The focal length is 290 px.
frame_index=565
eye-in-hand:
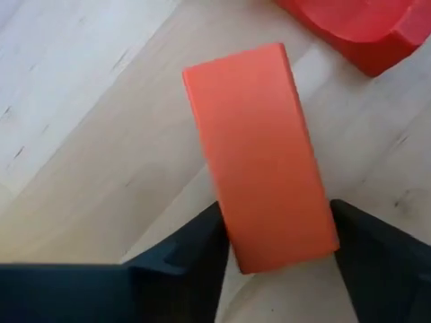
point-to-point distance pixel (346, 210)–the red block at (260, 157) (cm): 3.7
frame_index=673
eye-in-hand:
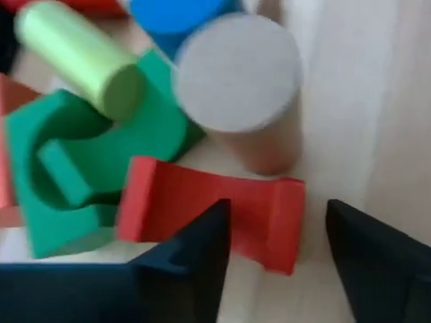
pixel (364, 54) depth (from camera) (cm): 11.7
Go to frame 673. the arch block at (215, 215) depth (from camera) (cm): 8.9
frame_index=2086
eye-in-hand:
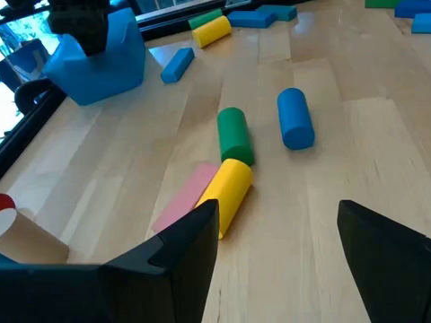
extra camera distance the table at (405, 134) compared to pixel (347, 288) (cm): 6.4
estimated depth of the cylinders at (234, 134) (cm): 26.8
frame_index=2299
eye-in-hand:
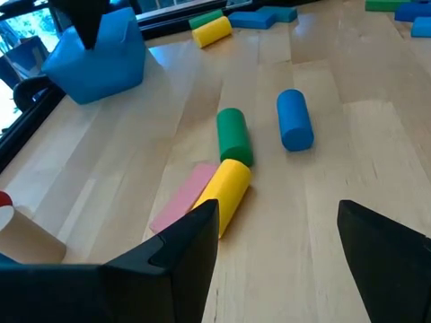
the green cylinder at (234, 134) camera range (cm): 26.9
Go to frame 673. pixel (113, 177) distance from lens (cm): 11.8
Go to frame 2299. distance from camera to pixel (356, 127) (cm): 26.6
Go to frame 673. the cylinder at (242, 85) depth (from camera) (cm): 6.5
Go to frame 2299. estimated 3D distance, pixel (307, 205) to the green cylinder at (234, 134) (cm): 9.2
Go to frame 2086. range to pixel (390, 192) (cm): 21.0
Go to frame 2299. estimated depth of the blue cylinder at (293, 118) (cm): 25.7
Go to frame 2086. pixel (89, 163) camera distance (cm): 36.2
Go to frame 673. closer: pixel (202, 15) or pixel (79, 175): pixel (202, 15)
